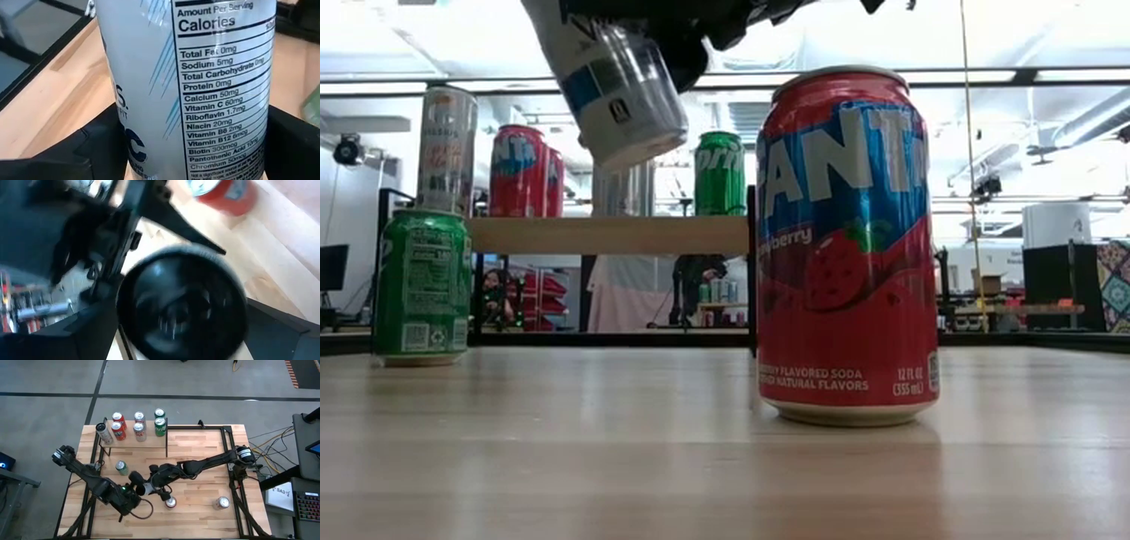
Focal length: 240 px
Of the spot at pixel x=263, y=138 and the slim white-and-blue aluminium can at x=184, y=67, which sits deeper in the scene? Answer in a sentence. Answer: Of the two, the spot at pixel x=263, y=138 and the slim white-and-blue aluminium can at x=184, y=67, the farther is the spot at pixel x=263, y=138.
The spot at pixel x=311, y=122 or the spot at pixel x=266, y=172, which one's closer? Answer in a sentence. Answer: Weighing the spot at pixel x=266, y=172 against the spot at pixel x=311, y=122 for camera distance, the nearer is the spot at pixel x=266, y=172.
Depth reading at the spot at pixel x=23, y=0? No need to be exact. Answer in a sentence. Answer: The spot at pixel x=23, y=0 is at a depth of 47 centimeters.
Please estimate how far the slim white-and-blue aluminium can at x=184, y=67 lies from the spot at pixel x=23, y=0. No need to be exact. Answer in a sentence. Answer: The direct distance between the slim white-and-blue aluminium can at x=184, y=67 and the spot at pixel x=23, y=0 works out to 52 centimeters.
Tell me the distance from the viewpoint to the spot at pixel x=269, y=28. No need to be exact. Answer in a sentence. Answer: Relative to the camera, the spot at pixel x=269, y=28 sits at a depth of 6 centimeters.
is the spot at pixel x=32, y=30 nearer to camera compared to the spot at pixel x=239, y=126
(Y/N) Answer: N.
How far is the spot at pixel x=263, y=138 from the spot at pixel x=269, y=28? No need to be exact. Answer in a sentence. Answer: As the crow flies, the spot at pixel x=263, y=138 to the spot at pixel x=269, y=28 is 4 centimeters.
